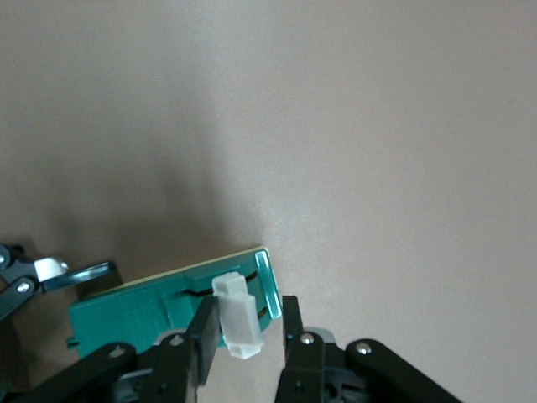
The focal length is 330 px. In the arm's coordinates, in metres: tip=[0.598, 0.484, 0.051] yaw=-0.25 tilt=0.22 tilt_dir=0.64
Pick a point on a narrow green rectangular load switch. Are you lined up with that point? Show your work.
Narrow green rectangular load switch: pixel (132, 312)
Spot straight below the gripper: (249, 321)
Gap right in the image ≈ -0.065 m
Gap up in the image ≈ -0.002 m
Image right, in the arm's axes = (cos(yaw), sin(yaw)) = (cos(-0.25), sin(-0.25)) = (0.969, -0.247)
Image up, in the arm's axes = (-sin(yaw), cos(yaw)) = (0.247, 0.969)
Move = gap right × image right + gap up × image up = -0.065 × (0.969, -0.247) + (-0.002) × (0.247, 0.969) = (-0.063, 0.014) m
Target = tip + move = (0.598, 0.484) + (-0.063, 0.014) = (0.535, 0.498) m
Distance to move = √((-0.063)² + 0.014²) = 0.065 m
Lined up (within 0.02 m)? 0.065 ≥ 0.02, so no
